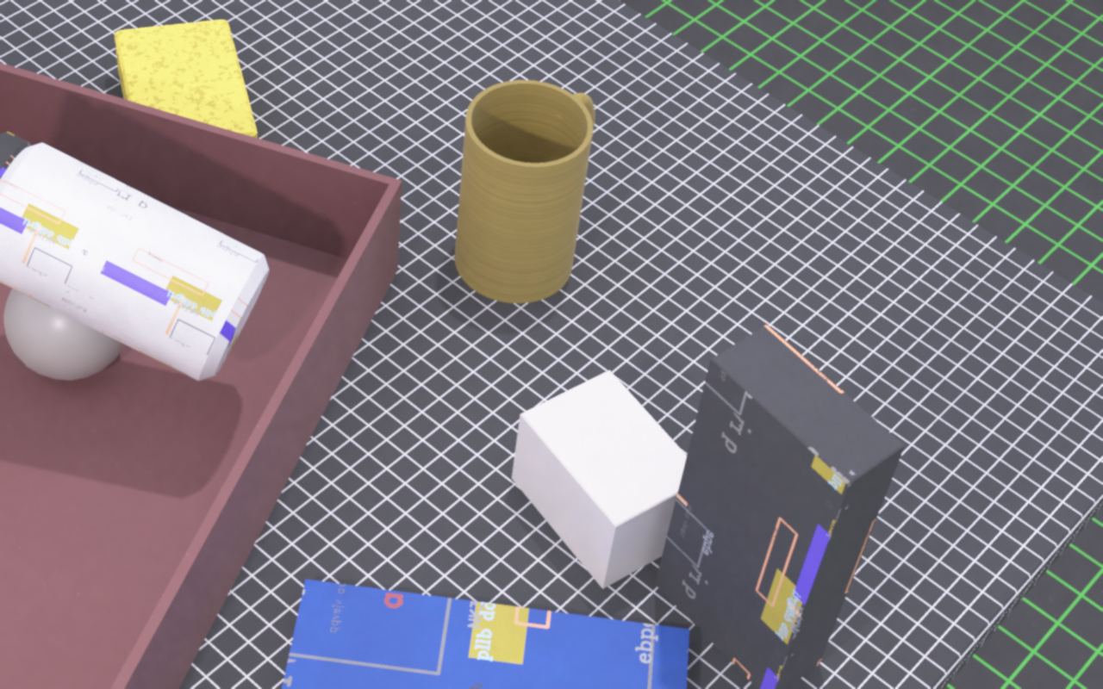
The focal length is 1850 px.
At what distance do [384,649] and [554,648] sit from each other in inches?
3.36

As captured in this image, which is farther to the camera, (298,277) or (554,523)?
(298,277)

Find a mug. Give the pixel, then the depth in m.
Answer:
(520,199), 1.034 m

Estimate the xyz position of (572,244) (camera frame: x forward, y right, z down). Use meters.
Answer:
(1.090, 0.012, -0.059)

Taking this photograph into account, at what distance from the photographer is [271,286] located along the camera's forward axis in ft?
3.56

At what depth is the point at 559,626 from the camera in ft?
3.08

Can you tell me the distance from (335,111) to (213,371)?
11.63 inches

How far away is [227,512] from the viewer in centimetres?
90.3

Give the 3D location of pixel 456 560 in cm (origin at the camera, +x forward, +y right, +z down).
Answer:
(97.6, -5.0, 11.4)

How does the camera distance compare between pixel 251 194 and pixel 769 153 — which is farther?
pixel 769 153

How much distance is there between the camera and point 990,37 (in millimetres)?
2580

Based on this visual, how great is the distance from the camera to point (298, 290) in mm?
1085

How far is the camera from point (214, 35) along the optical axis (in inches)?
46.15

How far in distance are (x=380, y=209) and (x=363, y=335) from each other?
0.262 ft

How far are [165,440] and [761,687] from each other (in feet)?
1.13

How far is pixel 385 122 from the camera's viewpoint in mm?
1191

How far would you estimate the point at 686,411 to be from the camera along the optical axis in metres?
1.06

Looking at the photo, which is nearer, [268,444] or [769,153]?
[268,444]
